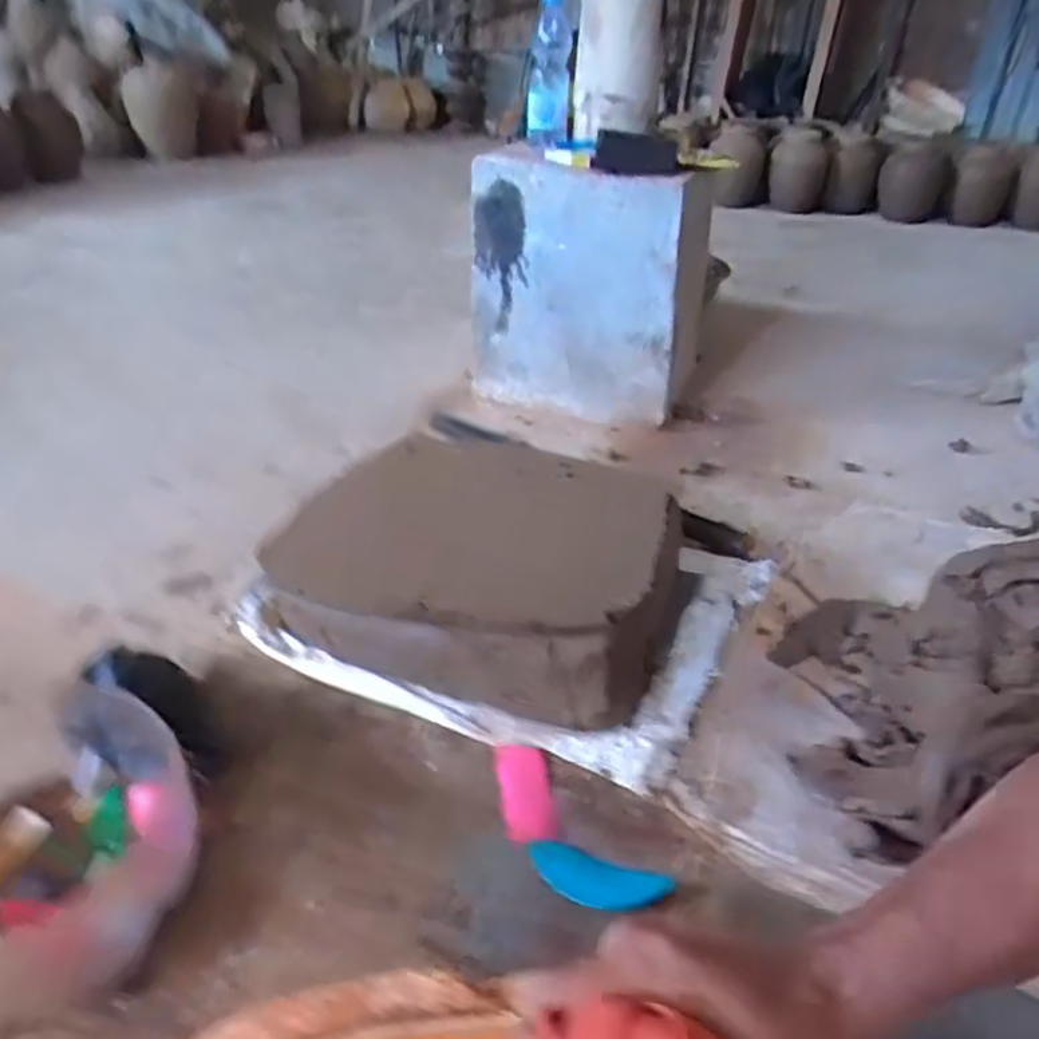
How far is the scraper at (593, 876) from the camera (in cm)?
68.0
